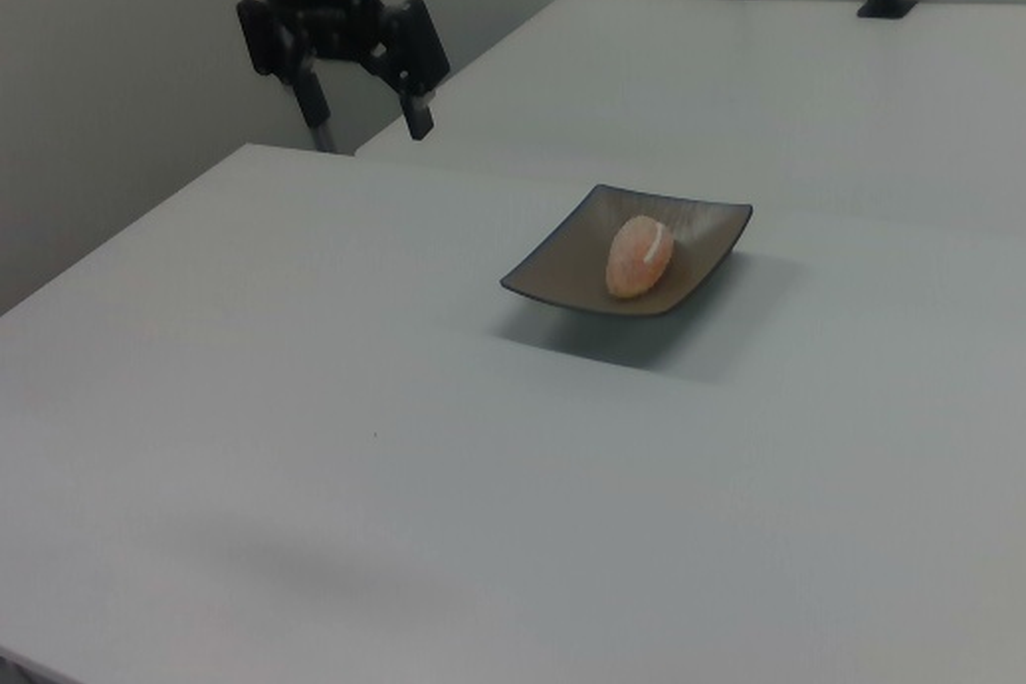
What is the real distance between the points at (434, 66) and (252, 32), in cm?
13.9
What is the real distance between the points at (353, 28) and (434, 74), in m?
0.062
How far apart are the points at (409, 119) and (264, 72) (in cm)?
11.8
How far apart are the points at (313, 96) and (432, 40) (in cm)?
12.5
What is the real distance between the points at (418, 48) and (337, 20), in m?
0.061
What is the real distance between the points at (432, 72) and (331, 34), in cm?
7.2
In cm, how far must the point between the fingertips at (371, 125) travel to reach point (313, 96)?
4.9
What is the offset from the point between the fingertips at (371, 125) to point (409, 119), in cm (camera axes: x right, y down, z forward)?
3.5, 0.0, -3.6
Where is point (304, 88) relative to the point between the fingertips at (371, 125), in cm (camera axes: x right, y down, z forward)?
-4.8, -2.7, -0.9
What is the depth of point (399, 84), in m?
0.836
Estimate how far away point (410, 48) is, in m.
0.811
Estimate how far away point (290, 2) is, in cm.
79.1
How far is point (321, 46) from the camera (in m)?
0.843
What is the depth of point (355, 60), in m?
0.831
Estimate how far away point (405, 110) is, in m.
0.852
